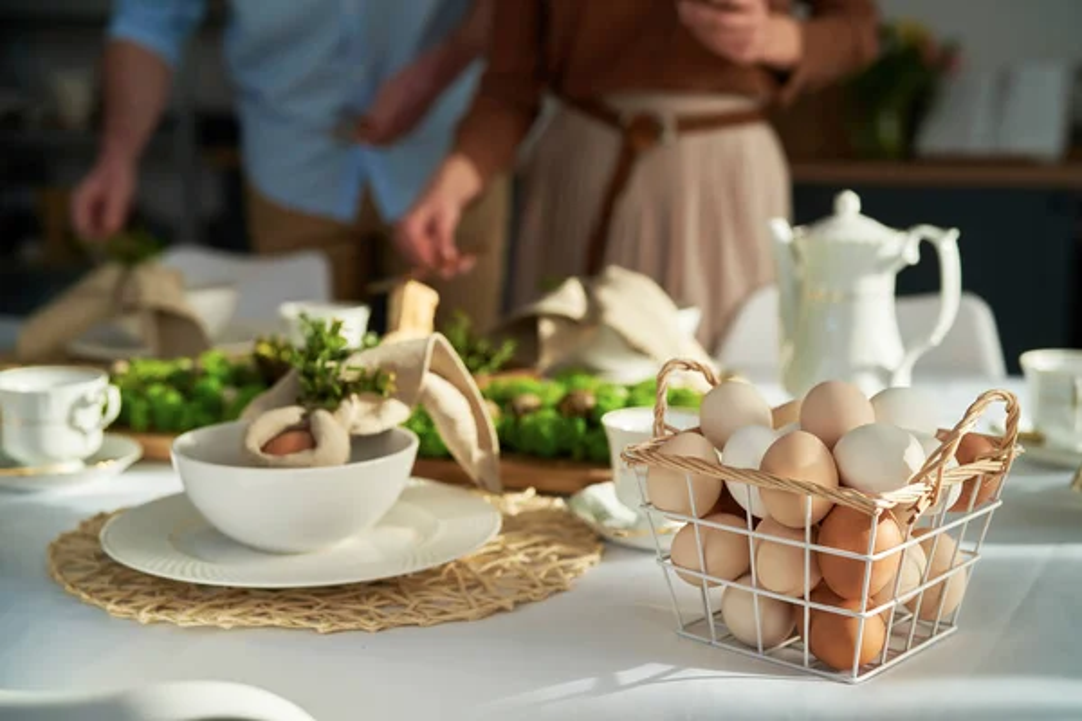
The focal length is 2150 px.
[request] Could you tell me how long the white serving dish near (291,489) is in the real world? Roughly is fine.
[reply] Around 15 cm
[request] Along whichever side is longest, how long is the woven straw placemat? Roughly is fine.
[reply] Around 38 cm
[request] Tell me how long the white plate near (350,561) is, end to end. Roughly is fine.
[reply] Around 28 cm
